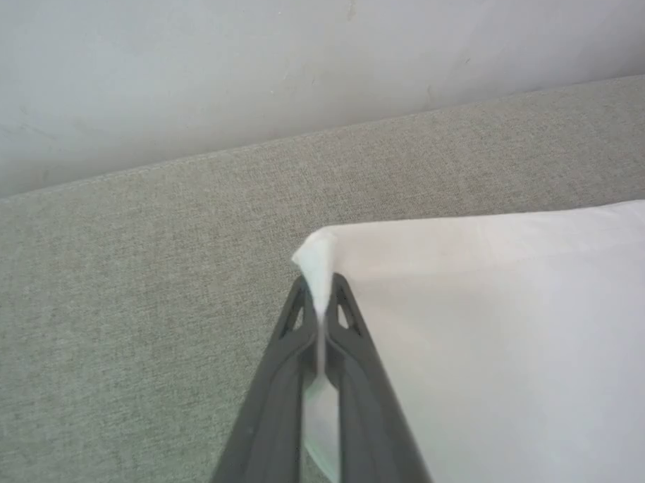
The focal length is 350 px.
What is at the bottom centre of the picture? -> Dark gripper jaws
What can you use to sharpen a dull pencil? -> A pencil sharpener
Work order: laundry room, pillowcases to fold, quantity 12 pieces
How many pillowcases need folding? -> The work order lists 12 pillowcases to fold.
Depth estimate for the spot at pixel [123, 360], please. Tell me briefly. -> Roughly 14cm from the viewpoint.
How far from the camera would you say the spot at pixel [570, 128] is? Tell me briefly. -> 22cm from the camera.
Compute the depth of the pale wall located at [166, 74] in camera coordinates. Answer in a sentence. -> It's about 25cm away.
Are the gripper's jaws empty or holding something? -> Holding something
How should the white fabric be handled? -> Keep a gentle but firm pinch on its edge and move it slowly so it doesn't slip or snag.
Work out how far the spot at pixel [508, 34] is from the pale wall located at [166, 74]. Tell me briefly. -> Close to 26cm.
